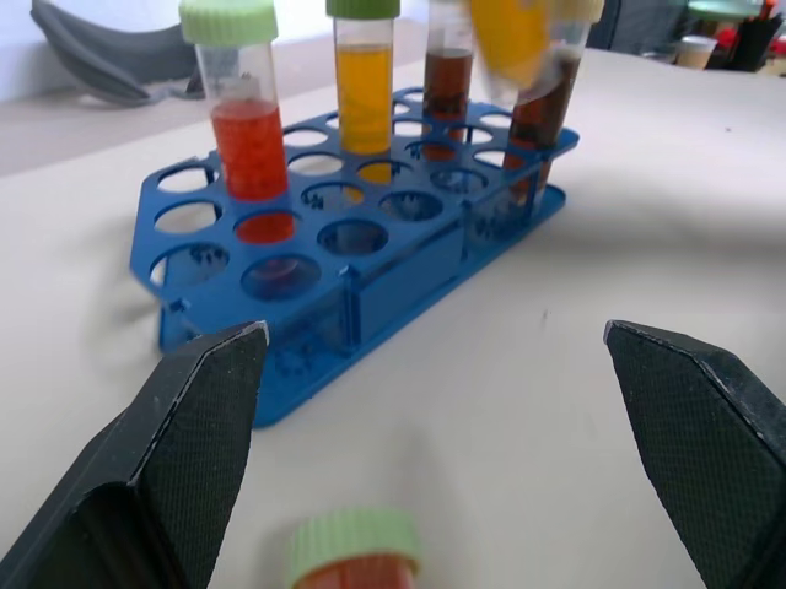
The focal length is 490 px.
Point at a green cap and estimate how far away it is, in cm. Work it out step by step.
Position in the image: (216, 23)
Opposite edges: (182, 23), (275, 23)
Apparent span = 275 − 182 = 93 px
Physical span ≈ 3.3 cm
Depth = focal length × physical span ÷ apparent span = 490 × 3.3 ÷ 93 = 17.4 cm
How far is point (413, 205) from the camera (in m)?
0.226
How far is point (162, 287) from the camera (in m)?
0.170
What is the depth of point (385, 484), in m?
0.157
